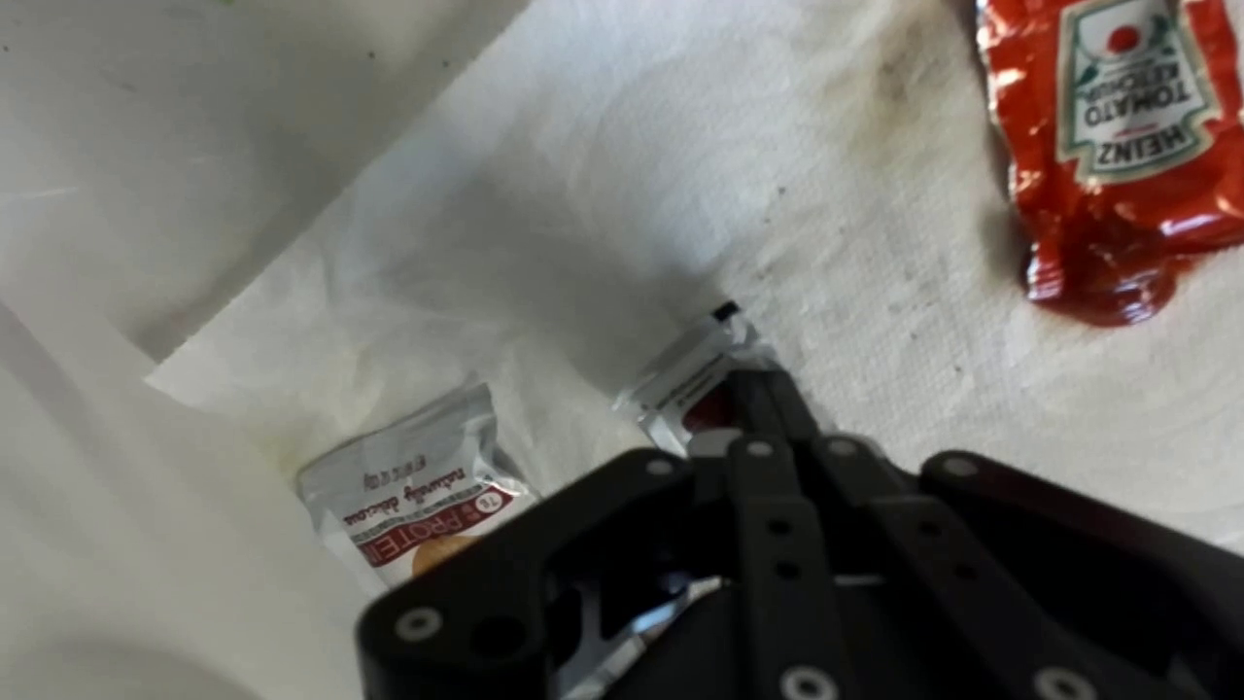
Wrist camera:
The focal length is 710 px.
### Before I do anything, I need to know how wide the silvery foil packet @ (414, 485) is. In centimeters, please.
3.3 centimeters.

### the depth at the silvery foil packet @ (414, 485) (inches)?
7.3 inches.

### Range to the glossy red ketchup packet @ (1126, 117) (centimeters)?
13.3 centimeters.

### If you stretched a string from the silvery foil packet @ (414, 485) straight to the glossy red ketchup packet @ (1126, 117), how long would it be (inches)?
6.9 inches.

